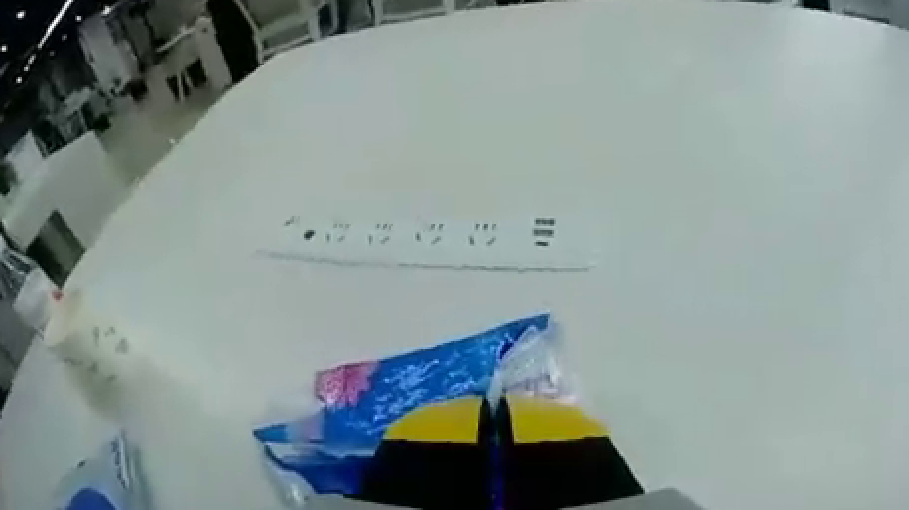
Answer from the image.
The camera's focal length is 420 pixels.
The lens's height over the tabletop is 0.21 m.
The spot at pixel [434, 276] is 0.00 m above the tabletop.
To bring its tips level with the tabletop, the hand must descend 0.08 m.
